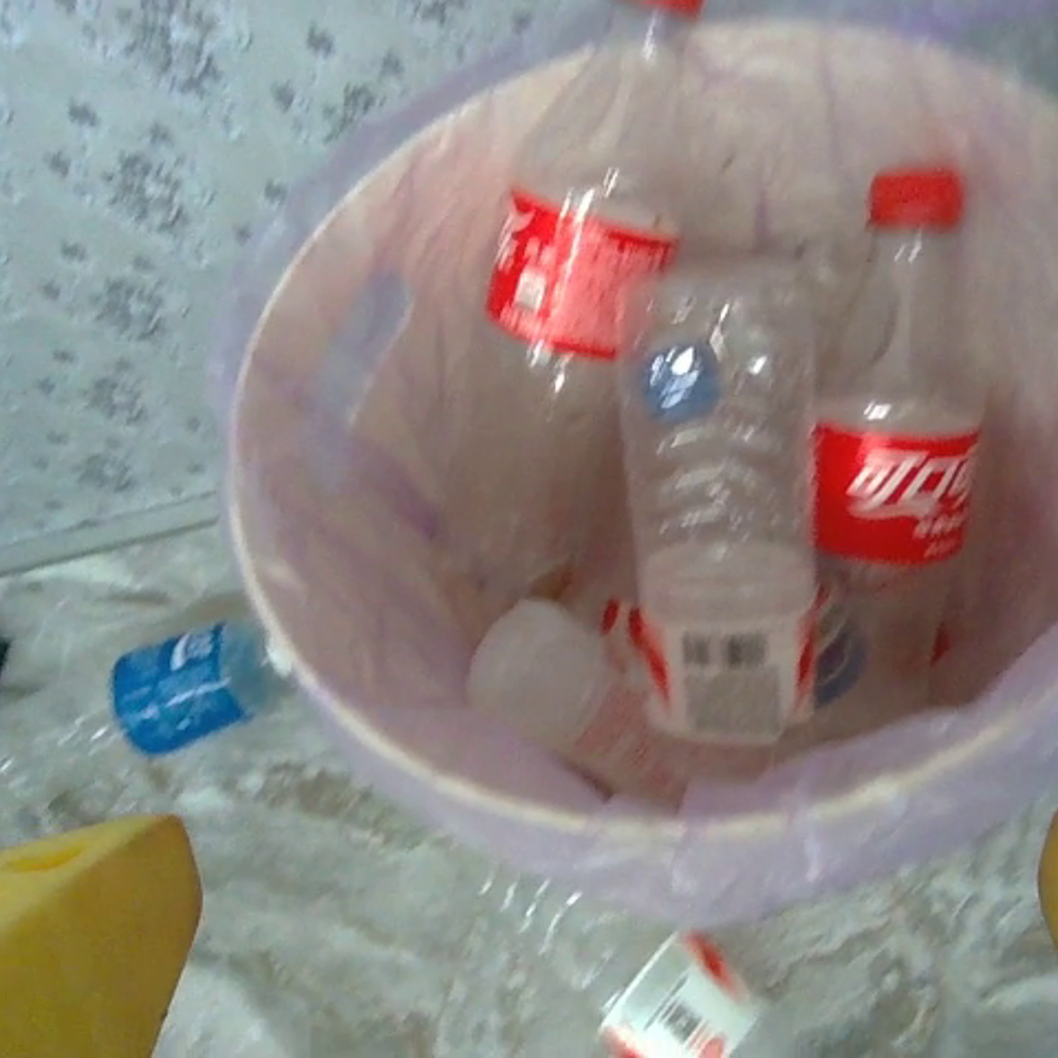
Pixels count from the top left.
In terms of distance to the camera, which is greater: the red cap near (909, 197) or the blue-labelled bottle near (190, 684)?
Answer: That would be the blue-labelled bottle.
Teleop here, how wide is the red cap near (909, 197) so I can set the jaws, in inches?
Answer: My estimate is 0.8 in.
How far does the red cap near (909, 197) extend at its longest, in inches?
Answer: I make the red cap near (909, 197) about 1.2 in.
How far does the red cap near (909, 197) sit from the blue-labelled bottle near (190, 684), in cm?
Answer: roughly 44.7 cm
